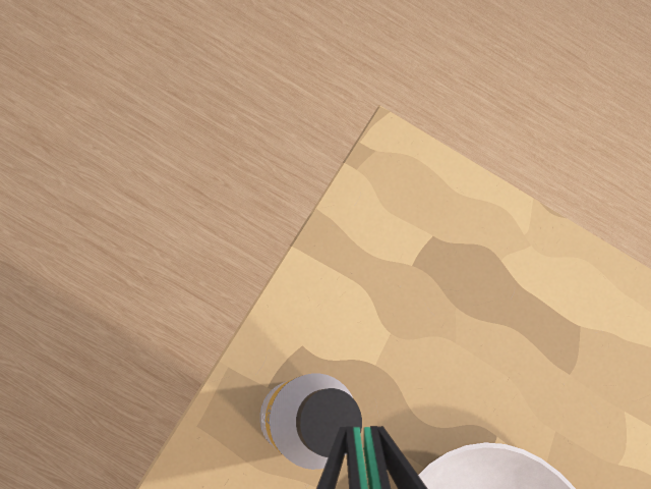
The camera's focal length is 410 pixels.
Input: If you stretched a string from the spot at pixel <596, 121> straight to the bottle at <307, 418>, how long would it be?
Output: 1.746 meters.
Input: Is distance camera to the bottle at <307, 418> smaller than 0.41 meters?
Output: Yes.
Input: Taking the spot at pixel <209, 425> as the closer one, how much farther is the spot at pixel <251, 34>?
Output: 0.999 meters.
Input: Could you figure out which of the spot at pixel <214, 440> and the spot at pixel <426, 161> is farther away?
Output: The spot at pixel <426, 161>.
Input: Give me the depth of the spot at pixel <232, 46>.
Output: 1.247 meters.
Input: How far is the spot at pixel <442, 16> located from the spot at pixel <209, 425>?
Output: 1.661 meters.
